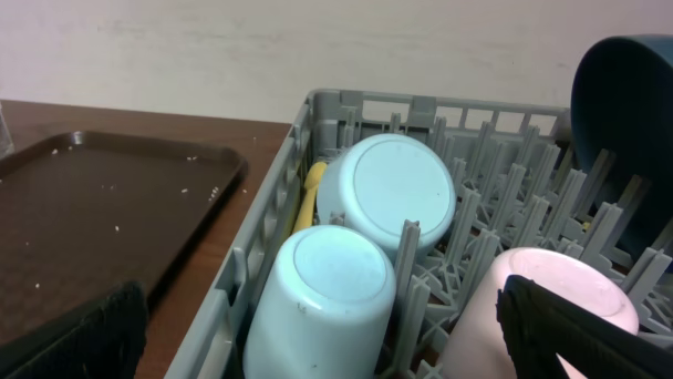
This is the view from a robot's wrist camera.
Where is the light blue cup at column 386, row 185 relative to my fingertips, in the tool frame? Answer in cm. Move 5.5 centimetres to the right, 5.2 centimetres down and 18.4 centimetres forward.
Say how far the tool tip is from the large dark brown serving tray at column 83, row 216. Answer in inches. Approximately 15.0 inches.
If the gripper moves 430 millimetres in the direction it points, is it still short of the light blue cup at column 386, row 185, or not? No
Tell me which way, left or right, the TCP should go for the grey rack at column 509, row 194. Right!
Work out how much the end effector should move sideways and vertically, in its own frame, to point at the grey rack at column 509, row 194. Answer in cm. To line the gripper up with the grey rack at column 509, row 194 in its own frame, it should move 19.4 centimetres to the right and 9.4 centimetres down.
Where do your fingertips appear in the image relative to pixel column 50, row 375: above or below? In the image, the fingertips are above pixel column 50, row 375.
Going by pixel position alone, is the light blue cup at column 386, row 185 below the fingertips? No.
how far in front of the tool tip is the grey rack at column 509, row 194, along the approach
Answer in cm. I'd say 25.0 centimetres.
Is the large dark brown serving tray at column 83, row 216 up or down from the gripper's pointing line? It's down in the gripper's frame.
